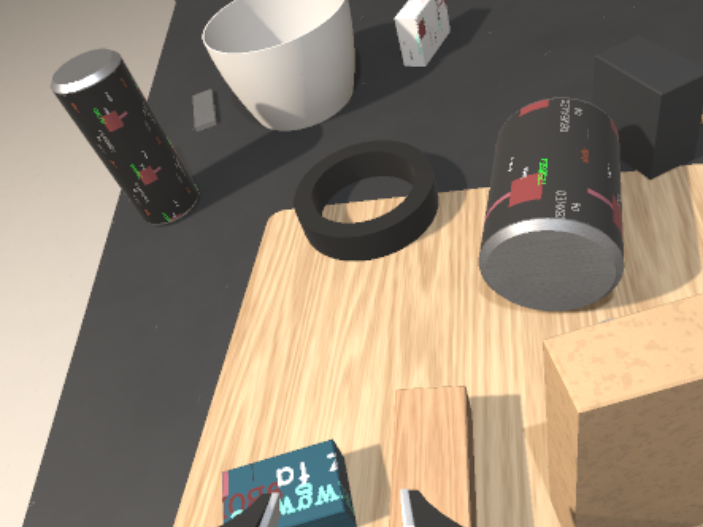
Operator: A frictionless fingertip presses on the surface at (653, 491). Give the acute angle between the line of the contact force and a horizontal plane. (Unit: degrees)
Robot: 0
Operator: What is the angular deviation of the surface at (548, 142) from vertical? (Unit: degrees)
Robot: 87
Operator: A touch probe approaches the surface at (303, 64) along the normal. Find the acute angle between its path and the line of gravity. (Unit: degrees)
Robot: 84
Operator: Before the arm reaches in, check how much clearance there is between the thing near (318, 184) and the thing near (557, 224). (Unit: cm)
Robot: 4.4
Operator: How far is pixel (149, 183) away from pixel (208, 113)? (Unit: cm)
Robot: 15.9
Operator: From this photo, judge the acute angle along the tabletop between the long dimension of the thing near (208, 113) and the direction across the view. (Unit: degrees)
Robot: 77
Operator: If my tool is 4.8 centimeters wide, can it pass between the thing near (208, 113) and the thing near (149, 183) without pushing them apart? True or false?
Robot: true
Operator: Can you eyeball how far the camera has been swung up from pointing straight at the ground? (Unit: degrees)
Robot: 45
